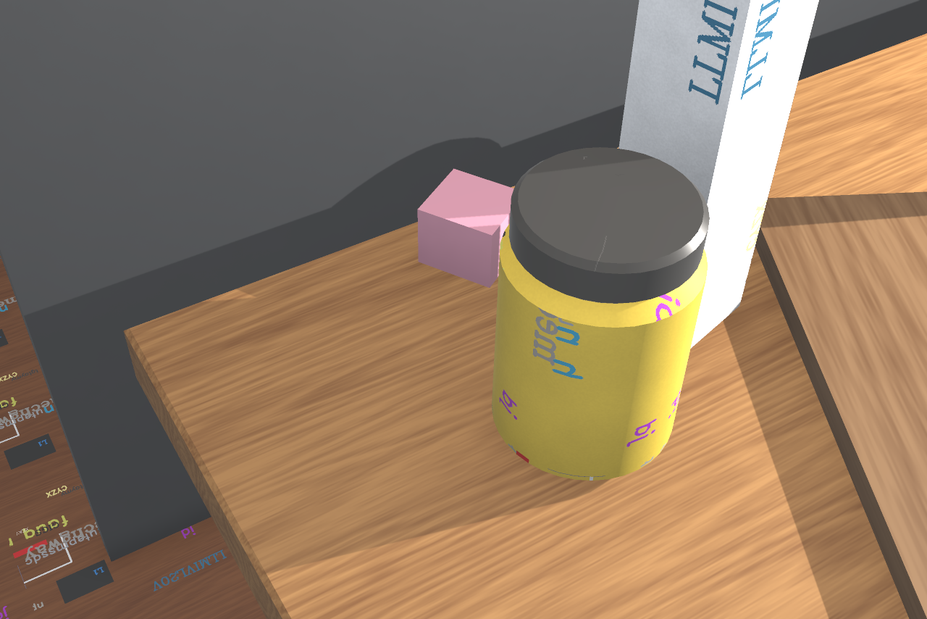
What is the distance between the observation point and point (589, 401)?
336 millimetres

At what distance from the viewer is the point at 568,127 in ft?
3.346

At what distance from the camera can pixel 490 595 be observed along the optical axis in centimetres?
33.8

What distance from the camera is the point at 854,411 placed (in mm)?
380

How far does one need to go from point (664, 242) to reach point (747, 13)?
6.7 cm

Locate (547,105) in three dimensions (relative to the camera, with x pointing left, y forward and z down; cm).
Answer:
(-7.4, 98.7, -17.9)

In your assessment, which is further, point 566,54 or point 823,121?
point 566,54

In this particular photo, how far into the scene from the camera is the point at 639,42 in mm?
343

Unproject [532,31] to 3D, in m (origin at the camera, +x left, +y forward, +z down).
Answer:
(-0.057, 0.924, -0.229)

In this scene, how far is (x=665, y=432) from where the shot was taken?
36.6 cm

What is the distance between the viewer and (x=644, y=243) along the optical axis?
310 millimetres

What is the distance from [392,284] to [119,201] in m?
0.439

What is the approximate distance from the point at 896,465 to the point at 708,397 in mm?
66

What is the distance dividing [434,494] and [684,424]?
91 mm

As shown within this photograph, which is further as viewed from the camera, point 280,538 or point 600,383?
point 280,538

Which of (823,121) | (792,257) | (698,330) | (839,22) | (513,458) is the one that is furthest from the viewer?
(839,22)

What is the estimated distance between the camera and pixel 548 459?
36.0 cm
